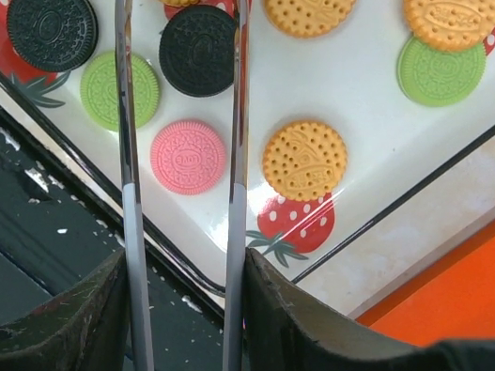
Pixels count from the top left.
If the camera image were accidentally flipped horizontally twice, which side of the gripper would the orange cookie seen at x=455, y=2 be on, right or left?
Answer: Right
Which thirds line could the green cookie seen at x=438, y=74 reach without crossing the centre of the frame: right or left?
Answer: Right
